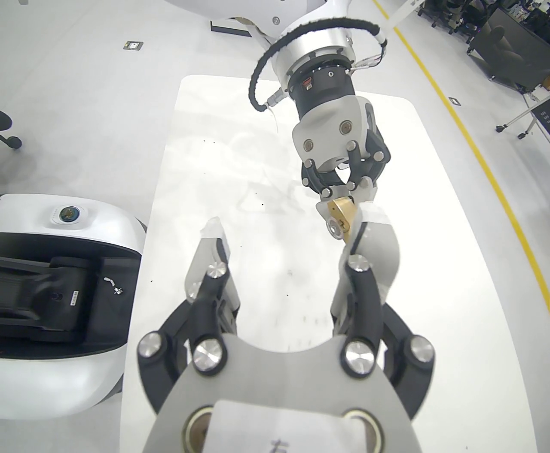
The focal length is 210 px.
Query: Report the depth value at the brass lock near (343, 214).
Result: roughly 17.3 cm
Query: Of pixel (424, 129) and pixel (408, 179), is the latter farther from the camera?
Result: no
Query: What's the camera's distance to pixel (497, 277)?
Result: roughly 124.5 cm
